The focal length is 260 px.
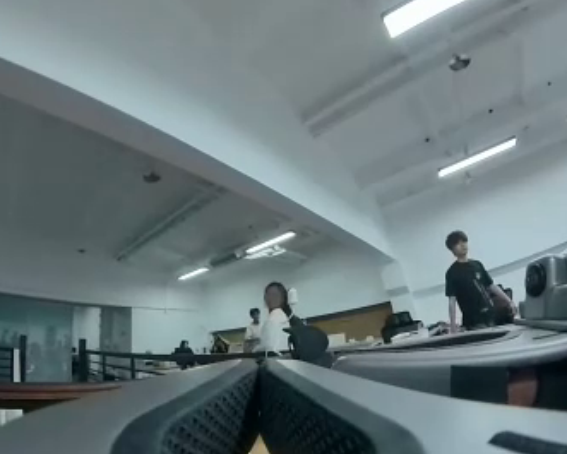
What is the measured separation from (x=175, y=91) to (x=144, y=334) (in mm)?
4487

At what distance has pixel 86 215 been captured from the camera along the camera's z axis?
10.012ft

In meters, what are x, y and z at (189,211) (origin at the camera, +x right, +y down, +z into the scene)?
(-1.343, -0.228, 3.540)

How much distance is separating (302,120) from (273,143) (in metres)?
0.954

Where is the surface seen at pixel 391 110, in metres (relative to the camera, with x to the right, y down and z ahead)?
(1.408, -1.507, 3.117)

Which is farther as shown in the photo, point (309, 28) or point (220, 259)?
point (220, 259)

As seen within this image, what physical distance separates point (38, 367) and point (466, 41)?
712.2cm

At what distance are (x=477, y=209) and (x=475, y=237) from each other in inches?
19.63

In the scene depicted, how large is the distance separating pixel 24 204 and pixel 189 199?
2.311 meters

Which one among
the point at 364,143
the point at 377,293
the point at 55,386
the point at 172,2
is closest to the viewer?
the point at 55,386

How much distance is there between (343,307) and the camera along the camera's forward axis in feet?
16.255

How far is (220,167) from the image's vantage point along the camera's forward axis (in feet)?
5.494

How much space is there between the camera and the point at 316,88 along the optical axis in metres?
2.754

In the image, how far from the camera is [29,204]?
8.267 ft

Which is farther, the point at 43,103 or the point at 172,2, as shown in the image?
the point at 172,2

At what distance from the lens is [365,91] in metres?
2.670

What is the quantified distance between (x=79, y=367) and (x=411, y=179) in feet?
21.706

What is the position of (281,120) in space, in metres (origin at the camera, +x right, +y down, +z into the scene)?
(-0.007, -1.093, 2.562)

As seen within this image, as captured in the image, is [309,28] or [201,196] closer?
[309,28]

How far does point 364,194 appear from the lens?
4248mm

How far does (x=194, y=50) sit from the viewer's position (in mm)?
1746

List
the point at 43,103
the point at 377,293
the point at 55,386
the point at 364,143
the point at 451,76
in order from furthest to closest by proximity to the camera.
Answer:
the point at 377,293
the point at 364,143
the point at 451,76
the point at 43,103
the point at 55,386

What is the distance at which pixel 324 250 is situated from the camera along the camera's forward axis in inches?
211.01
